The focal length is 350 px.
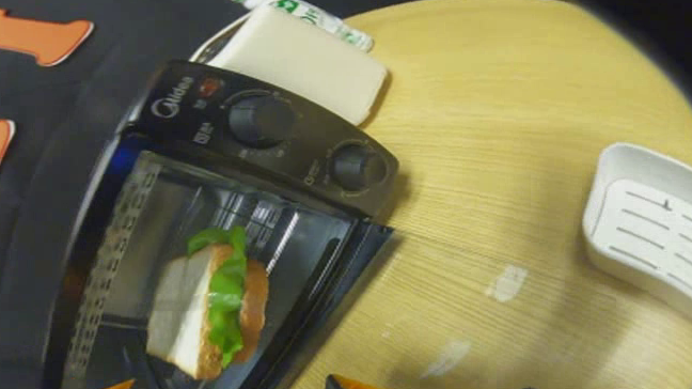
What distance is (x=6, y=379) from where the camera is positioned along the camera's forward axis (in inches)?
17.23

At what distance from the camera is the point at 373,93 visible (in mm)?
323

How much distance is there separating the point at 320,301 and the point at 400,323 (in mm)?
61

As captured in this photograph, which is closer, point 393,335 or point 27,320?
point 393,335

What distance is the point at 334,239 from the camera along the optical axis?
24.9 centimetres

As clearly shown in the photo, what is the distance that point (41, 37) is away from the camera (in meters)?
0.419

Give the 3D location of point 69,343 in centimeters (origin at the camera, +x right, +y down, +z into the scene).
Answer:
(-14.2, 8.7, 12.4)

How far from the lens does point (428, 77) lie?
301mm

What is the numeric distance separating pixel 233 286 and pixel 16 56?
2.252ft

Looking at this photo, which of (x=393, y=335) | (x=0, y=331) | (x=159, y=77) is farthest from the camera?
(x=0, y=331)

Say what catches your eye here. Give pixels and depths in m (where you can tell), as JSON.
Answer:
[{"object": "sandwich", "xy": [210, 300], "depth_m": 0.196}, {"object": "cream-coloured block", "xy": [304, 63], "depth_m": 0.277}, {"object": "white slotted tray", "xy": [660, 234]}, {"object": "black toaster oven", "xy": [224, 187]}]

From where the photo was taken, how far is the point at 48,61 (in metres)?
0.444

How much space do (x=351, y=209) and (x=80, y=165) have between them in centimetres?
58.4

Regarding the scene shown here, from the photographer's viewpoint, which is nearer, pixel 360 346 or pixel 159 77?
pixel 159 77

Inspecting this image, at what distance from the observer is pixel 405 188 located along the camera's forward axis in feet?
0.888

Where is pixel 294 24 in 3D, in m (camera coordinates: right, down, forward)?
(-0.028, -0.164, 0.258)

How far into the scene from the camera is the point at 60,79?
0.468m

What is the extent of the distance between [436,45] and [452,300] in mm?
265
